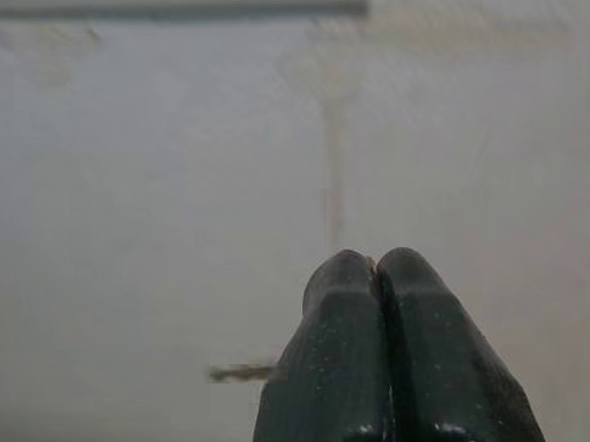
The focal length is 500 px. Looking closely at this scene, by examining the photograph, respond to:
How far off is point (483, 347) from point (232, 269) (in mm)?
434

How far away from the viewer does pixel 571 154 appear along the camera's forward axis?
0.359 meters

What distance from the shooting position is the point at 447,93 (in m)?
0.357

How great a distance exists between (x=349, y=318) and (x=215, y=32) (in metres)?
0.350

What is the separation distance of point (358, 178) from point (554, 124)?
0.500ft

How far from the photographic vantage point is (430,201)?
0.402 meters

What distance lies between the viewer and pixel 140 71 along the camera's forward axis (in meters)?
0.408

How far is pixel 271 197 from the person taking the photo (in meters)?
0.438

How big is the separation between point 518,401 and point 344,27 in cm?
33.2

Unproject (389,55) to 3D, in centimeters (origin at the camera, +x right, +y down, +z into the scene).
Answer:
(6.8, -11.9, 35.4)

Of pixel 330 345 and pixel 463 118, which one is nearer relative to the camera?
pixel 330 345

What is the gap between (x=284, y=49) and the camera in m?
0.370

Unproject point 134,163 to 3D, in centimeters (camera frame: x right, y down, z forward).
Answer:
(-14.4, -5.1, 45.5)

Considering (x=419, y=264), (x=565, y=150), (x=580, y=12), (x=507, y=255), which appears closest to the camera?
(x=419, y=264)

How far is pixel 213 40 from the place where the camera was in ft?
1.245

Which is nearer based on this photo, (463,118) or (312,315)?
(312,315)

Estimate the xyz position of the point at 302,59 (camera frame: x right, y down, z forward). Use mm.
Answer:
(7, -120, 370)

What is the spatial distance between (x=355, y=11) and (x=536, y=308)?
0.982ft

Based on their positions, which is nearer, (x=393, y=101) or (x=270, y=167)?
(x=393, y=101)

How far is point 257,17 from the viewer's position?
0.363 meters

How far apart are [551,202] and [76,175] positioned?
424mm

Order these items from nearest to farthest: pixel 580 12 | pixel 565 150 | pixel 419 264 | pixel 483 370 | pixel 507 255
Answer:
1. pixel 483 370
2. pixel 419 264
3. pixel 580 12
4. pixel 565 150
5. pixel 507 255

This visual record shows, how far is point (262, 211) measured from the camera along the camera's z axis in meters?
0.447
